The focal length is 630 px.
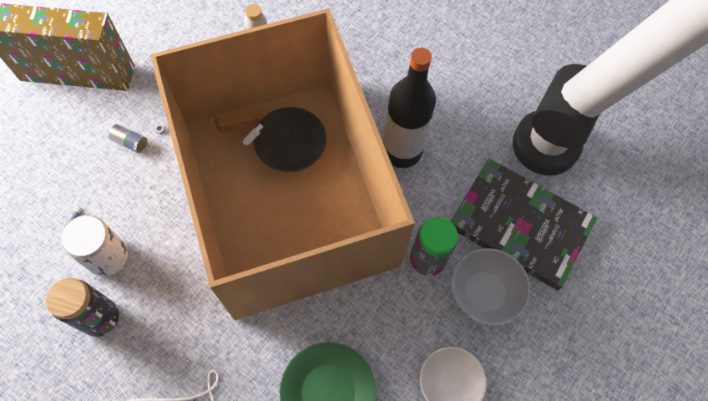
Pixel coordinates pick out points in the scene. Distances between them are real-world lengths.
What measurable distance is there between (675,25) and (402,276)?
0.567 metres

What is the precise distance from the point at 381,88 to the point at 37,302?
2.399ft

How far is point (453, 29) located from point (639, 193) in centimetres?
48.7

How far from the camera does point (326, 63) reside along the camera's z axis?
117.5 centimetres

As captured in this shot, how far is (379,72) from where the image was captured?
1262 millimetres

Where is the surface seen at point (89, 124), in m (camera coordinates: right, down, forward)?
(-0.503, -0.144, 1.203)

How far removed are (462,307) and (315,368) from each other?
0.261 meters

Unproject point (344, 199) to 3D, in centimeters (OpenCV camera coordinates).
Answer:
(-1.8, -0.2, 115.3)

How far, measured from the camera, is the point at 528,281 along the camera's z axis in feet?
3.474

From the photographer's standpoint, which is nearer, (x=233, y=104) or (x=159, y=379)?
(x=159, y=379)

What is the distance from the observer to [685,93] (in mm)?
1259

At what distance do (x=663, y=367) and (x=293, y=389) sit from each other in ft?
2.017

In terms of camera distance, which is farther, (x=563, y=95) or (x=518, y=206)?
(x=518, y=206)

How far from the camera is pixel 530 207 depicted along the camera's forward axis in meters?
1.131

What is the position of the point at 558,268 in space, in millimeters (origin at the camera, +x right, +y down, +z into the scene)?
(352, 117, 1089)

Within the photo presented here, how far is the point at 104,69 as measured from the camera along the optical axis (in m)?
1.168

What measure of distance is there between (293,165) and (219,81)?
200mm

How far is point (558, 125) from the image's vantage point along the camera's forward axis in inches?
41.14

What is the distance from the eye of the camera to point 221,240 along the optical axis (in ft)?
3.667

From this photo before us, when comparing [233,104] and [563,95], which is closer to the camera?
[563,95]

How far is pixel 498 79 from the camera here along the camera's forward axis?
1.261 metres
